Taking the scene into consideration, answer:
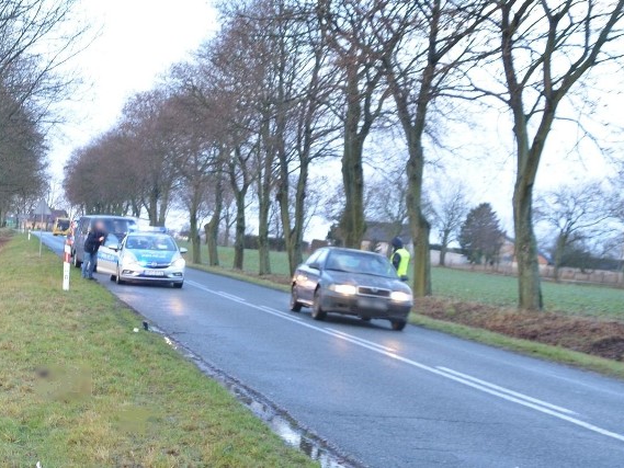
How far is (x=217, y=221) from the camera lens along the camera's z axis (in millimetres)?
51302

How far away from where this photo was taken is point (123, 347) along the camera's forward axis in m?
10.9

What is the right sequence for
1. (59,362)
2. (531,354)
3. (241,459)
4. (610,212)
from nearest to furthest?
1. (241,459)
2. (59,362)
3. (531,354)
4. (610,212)

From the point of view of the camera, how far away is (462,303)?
2387cm

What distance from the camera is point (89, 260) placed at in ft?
81.4

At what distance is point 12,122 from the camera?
28793 millimetres

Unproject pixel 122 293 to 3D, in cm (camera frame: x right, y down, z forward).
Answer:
(-477, 149, 2160)

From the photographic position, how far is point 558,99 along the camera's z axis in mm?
19542

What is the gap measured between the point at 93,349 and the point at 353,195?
2087 cm

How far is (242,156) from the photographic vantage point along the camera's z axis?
141ft

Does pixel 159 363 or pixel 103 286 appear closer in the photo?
pixel 159 363

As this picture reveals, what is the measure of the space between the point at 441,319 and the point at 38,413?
53.9ft

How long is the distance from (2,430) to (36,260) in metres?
27.0

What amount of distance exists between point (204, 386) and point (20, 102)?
64.1ft

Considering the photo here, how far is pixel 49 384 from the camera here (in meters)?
8.23

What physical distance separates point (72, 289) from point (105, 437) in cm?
1375

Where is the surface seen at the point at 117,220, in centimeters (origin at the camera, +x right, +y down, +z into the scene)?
(-681, -46, 3013)

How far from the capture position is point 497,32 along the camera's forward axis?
655 inches

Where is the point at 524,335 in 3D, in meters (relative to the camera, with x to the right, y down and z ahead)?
(4.69, 2.25, 18.98)

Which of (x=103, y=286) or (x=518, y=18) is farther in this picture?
(x=103, y=286)

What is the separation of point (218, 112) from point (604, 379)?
21.5m

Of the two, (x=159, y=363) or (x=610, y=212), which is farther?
(x=610, y=212)

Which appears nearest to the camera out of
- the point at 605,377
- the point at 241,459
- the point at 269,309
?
the point at 241,459
